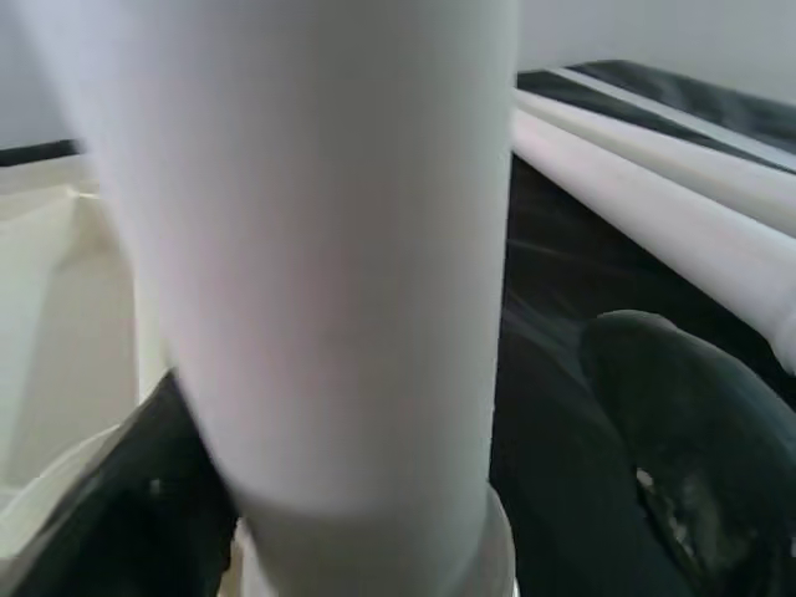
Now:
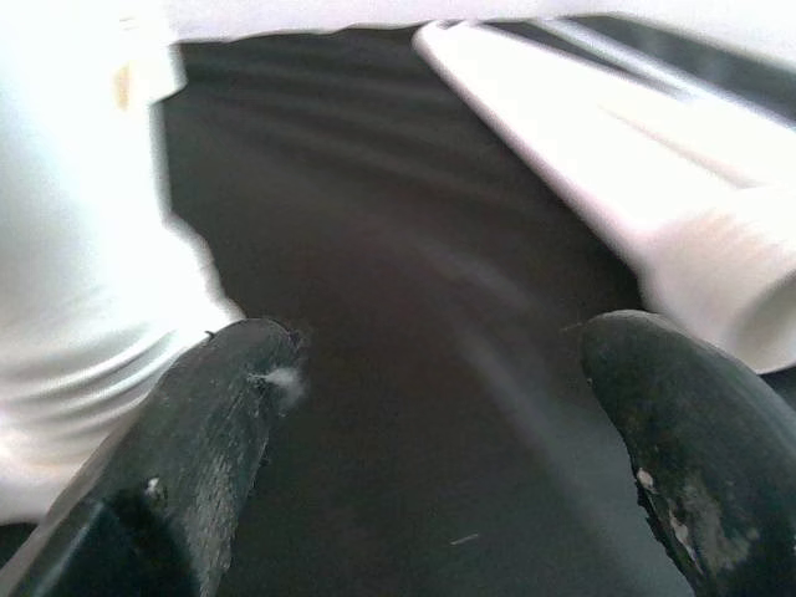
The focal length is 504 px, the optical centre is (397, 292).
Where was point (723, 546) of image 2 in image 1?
on the gripper
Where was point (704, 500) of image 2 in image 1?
on the gripper
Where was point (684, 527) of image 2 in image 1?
on the gripper
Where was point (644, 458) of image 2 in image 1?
on the gripper
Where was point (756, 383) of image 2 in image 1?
on the gripper
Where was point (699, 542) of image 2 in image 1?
on the gripper
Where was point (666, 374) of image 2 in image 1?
on the gripper
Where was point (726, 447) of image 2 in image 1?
on the gripper
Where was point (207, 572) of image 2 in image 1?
on the gripper
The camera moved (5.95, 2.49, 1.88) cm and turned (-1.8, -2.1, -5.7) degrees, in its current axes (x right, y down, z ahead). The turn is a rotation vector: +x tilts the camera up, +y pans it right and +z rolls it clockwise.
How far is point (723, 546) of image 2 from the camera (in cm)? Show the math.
In image 1: it moves with the camera, so can't triangulate
Depth by eye ≈ 6.1 cm
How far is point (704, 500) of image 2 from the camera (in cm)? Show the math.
In image 1: it moves with the camera, so can't triangulate
Depth by eye ≈ 6.4 cm
